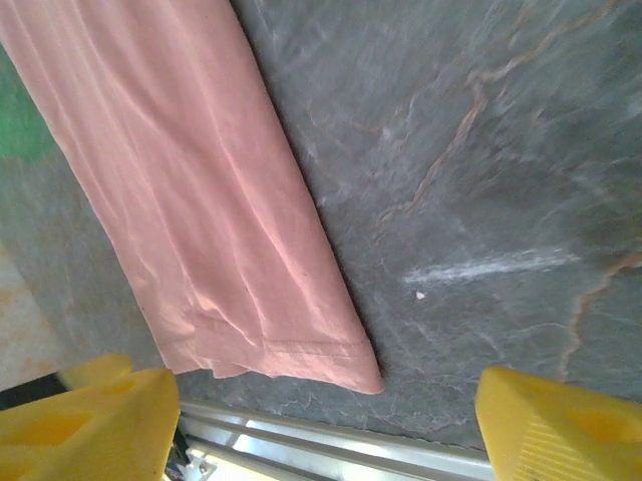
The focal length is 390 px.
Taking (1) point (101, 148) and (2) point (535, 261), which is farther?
(1) point (101, 148)

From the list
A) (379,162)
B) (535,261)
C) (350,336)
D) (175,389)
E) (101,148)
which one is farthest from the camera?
(101,148)

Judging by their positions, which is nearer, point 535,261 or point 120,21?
point 535,261

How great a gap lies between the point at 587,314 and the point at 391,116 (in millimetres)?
88

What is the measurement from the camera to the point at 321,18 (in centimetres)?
13.5

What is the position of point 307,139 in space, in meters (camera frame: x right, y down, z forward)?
(-0.007, -0.040, 0.159)

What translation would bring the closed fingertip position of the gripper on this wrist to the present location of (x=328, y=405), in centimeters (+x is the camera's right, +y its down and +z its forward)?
(0.2, 6.1, 13.0)

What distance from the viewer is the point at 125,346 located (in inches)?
16.26

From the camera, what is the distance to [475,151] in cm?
12.1

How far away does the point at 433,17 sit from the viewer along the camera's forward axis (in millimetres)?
113

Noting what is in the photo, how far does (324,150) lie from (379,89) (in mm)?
34

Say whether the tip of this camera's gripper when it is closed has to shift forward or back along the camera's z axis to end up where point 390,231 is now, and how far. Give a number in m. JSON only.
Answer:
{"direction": "forward", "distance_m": 0.059}

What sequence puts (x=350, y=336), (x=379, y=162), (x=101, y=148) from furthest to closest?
(x=101, y=148) > (x=350, y=336) > (x=379, y=162)

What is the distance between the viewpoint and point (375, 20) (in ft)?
0.406

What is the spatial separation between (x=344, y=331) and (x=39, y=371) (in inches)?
28.45

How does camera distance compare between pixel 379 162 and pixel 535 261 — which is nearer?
pixel 535 261

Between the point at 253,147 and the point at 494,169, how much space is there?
97 mm

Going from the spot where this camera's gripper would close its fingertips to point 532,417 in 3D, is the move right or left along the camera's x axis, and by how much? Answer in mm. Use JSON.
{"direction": "right", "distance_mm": 36}

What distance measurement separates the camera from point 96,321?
0.444 m

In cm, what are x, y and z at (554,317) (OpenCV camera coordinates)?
(7.4, 2.6, 12.6)

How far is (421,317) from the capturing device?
159 millimetres

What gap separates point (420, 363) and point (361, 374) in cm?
2.9

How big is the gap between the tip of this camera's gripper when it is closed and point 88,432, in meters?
0.049

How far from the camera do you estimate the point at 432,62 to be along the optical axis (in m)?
0.118

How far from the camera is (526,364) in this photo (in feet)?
0.454

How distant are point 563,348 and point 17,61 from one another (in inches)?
14.99

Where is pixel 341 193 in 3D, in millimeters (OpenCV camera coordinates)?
(7, -18, 160)
